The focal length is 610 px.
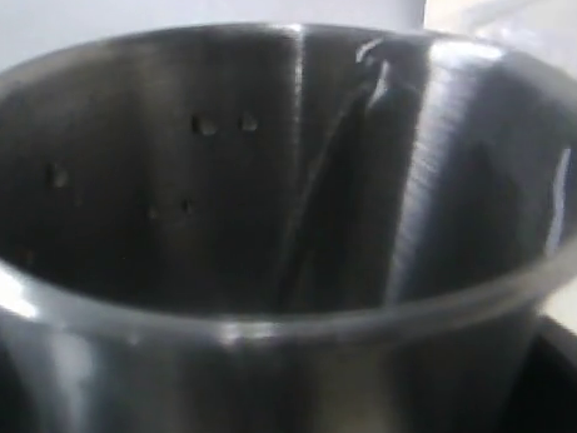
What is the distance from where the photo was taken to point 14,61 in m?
0.38

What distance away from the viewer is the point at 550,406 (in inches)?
3.51

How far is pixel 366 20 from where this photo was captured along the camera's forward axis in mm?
492

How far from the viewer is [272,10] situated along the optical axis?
45.6 centimetres

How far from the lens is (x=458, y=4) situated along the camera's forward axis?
46.2 centimetres

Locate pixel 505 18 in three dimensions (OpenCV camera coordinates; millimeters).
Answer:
(144, -132, 410)

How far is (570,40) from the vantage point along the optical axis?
1.158 feet

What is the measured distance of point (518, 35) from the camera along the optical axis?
0.39 m

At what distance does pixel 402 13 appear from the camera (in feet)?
1.67

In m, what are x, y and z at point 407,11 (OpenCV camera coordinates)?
(0.100, -0.172, 0.514)

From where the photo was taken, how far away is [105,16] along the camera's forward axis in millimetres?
405
